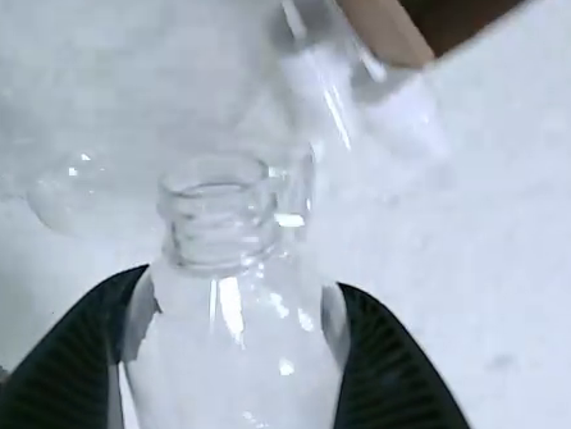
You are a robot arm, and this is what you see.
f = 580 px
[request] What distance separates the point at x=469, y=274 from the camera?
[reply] The picture puts the point at x=469, y=274 at a depth of 10.0 inches.
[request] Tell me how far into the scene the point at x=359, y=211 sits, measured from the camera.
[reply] The point at x=359, y=211 lies at roughly 9.4 inches from the camera.
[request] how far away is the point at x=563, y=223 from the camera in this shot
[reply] The distance from the camera to the point at x=563, y=223 comes out to 9.9 inches.
